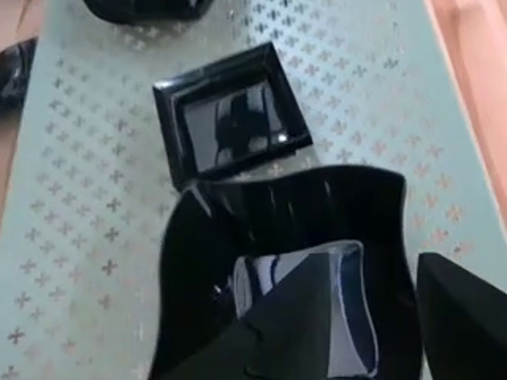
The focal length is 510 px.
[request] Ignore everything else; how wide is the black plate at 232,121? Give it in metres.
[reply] 0.062
